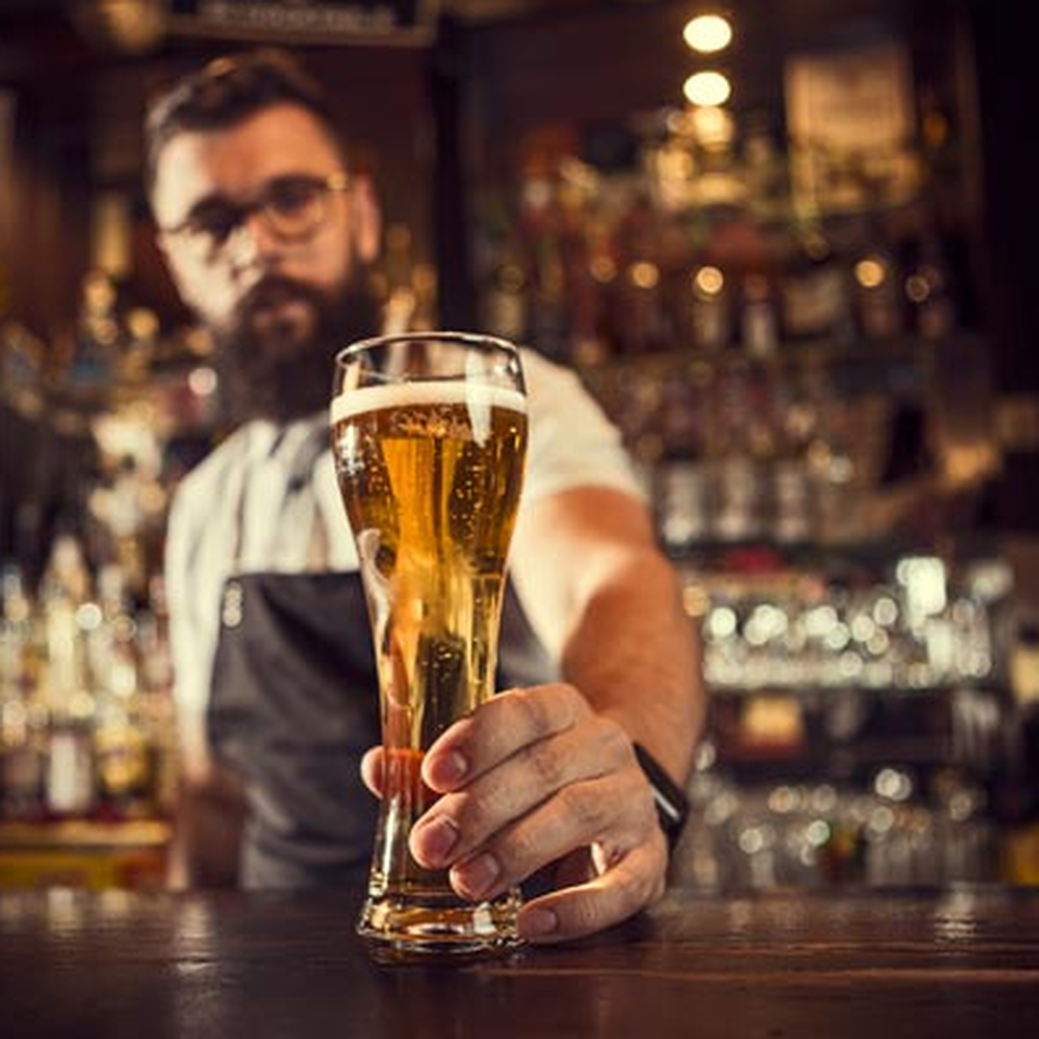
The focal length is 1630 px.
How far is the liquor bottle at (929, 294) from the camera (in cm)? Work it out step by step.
Edge pixels: (919, 239), (936, 338)
Physical size ≈ 23.0 cm
Size in the image = √((936 − 919)² + (338 − 239)²) = 100 px
Distance from the camera = focal length × physical size ÷ size in the image = 1630 × 23.0 ÷ 100 = 374.9 cm
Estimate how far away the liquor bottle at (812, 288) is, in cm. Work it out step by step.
Edge pixels: (820, 247), (820, 340)
Physical size ≈ 21.4 cm
Size in the image = 340 − 247 = 93 px
Distance from the camera = focal length × physical size ÷ size in the image = 1630 × 21.4 ÷ 93 = 375.1 cm
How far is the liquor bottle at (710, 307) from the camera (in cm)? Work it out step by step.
Edge pixels: (710, 265), (710, 349)
Physical size ≈ 19.5 cm
Size in the image = 349 − 265 = 84 px
Distance from the camera = focal length × physical size ÷ size in the image = 1630 × 19.5 ÷ 84 = 378.4 cm
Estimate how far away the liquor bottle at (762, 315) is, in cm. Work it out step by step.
Edge pixels: (756, 274), (761, 356)
Physical size ≈ 18.9 cm
Size in the image = √((761 − 756)² + (356 − 274)²) = 82 px
Distance from the camera = focal length × physical size ÷ size in the image = 1630 × 18.9 ÷ 82 = 375.7 cm
